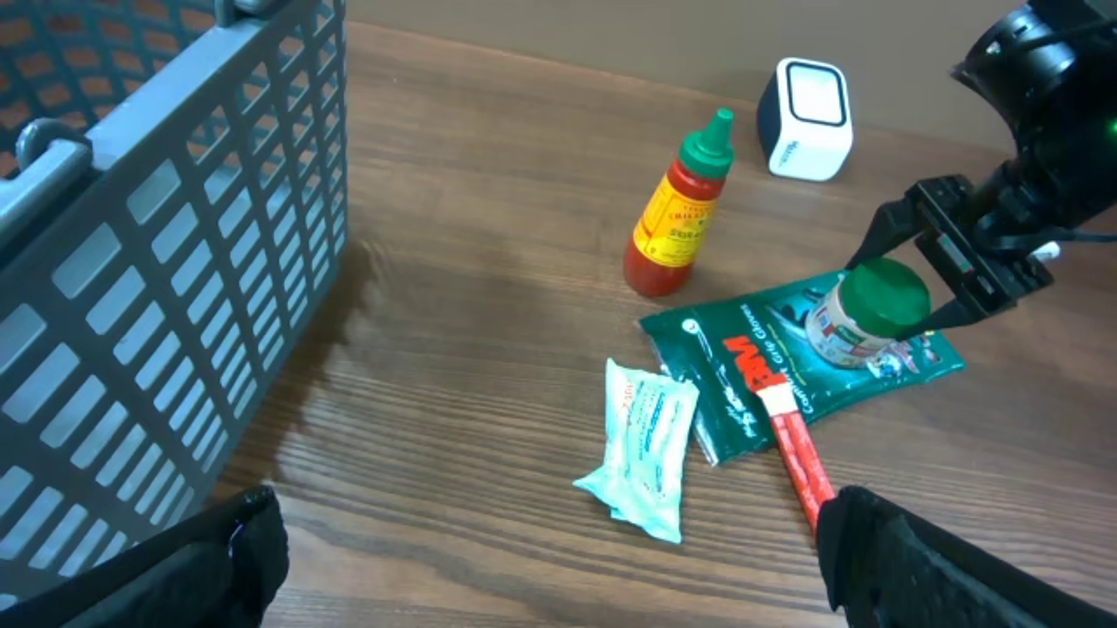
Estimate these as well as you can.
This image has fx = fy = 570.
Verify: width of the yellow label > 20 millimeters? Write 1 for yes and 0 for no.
1

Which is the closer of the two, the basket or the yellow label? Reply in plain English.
The closer one is the basket.

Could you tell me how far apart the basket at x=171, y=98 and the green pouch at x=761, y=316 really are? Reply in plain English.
I'd say 463 millimeters.

